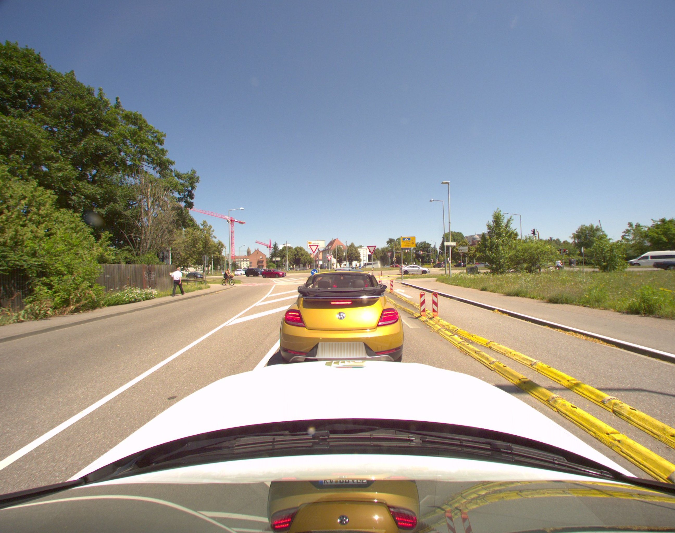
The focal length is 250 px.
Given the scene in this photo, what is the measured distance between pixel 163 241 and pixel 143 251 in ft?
5.04

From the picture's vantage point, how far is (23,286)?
901 cm

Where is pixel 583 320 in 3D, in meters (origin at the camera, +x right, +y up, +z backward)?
(5.83, -1.32, -6.10)

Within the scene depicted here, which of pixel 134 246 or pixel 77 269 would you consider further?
pixel 134 246

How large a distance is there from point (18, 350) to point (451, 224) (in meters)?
22.8

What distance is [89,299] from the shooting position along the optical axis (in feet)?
33.8

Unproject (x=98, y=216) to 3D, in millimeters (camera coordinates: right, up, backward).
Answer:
(-17025, 3357, -17668)

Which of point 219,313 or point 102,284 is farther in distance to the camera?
point 102,284

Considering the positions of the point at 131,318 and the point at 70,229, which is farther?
the point at 70,229

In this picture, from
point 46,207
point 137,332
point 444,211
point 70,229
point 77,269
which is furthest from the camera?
point 444,211

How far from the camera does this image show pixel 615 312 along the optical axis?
664cm

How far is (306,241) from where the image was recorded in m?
25.3

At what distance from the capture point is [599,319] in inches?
236

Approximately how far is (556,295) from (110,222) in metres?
25.6

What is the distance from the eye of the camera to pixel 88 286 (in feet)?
33.6

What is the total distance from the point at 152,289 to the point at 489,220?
27524 mm

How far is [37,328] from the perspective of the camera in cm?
731

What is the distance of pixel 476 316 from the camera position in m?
7.42

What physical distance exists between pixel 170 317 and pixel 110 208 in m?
11.5

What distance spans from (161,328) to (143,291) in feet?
32.3

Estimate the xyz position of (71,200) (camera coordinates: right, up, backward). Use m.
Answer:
(-16.13, 3.77, -15.03)

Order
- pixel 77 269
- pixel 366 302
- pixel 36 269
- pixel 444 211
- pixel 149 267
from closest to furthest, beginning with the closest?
pixel 366 302 < pixel 36 269 < pixel 77 269 < pixel 149 267 < pixel 444 211

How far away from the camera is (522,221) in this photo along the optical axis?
44800mm
